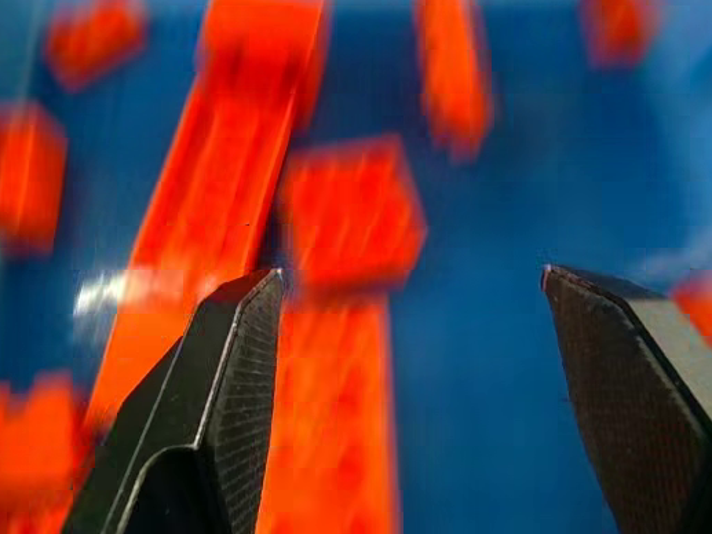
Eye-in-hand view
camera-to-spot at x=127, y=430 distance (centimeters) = 6.2
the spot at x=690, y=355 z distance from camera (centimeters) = 6.9
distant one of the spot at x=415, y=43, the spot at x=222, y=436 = spot at x=415, y=43
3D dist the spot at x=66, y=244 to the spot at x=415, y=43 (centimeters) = 13.2
